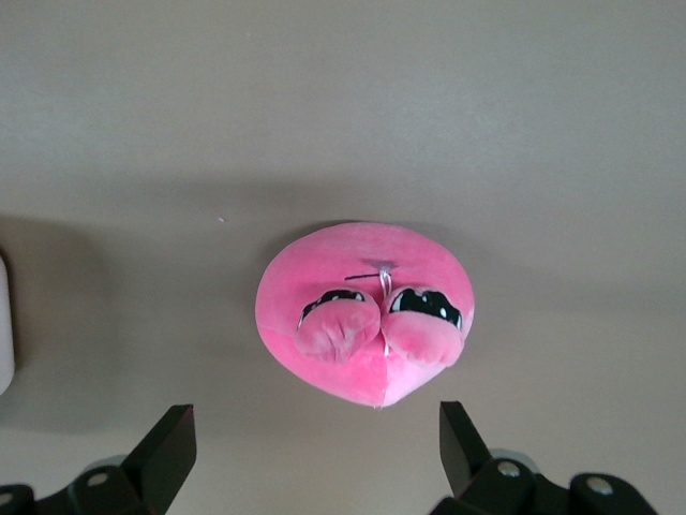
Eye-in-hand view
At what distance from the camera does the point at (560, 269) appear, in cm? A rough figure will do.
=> approx. 41 centimetres
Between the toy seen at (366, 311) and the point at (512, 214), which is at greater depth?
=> the point at (512, 214)
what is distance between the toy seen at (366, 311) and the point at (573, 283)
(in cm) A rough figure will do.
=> approx. 28 centimetres
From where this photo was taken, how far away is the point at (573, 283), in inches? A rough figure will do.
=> approx. 16 inches
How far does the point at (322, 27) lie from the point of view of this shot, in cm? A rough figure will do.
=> approx. 37 centimetres
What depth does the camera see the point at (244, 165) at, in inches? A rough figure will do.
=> approx. 16 inches
